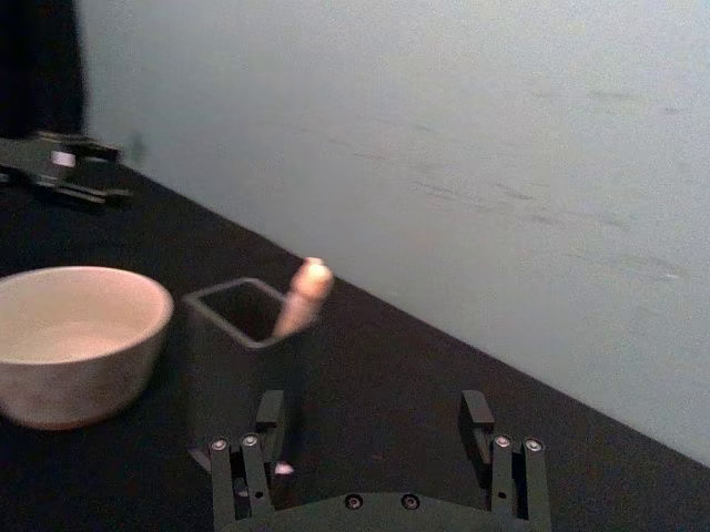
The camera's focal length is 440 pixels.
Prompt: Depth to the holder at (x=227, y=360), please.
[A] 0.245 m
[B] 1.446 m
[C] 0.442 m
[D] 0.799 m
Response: [A]

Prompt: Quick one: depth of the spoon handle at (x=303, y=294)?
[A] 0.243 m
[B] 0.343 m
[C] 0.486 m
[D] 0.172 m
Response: [A]

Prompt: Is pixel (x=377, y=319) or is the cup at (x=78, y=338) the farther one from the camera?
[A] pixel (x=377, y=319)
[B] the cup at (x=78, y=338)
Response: [A]

